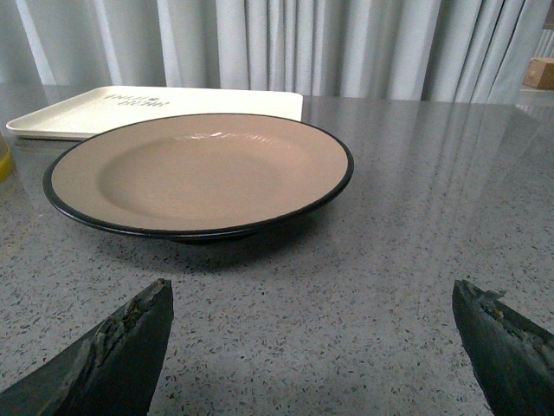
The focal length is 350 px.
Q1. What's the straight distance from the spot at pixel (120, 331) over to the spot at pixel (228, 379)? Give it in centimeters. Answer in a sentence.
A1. The spot at pixel (228, 379) lies at a distance from the spot at pixel (120, 331) of about 9.9 centimeters.

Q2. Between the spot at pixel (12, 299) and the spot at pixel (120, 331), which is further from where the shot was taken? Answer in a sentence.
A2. Comparing the spot at pixel (12, 299) and the spot at pixel (120, 331), the more distant object is the spot at pixel (12, 299).

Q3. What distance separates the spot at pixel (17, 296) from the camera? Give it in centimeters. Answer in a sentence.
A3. The spot at pixel (17, 296) appears at a camera distance of 20.1 centimeters.

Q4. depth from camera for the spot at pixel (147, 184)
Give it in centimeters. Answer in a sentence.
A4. The spot at pixel (147, 184) is at a depth of 28.7 centimeters.

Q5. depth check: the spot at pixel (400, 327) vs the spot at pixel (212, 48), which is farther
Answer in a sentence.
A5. For the spot at pixel (400, 327) versus the spot at pixel (212, 48), the deeper object is the spot at pixel (212, 48).

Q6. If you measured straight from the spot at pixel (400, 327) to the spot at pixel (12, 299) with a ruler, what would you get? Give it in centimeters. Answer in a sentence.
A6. Between the spot at pixel (400, 327) and the spot at pixel (12, 299), the distance is 22.1 centimeters.

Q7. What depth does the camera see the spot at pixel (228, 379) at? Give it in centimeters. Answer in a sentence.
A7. The distance from the camera to the spot at pixel (228, 379) is 15.8 centimeters.

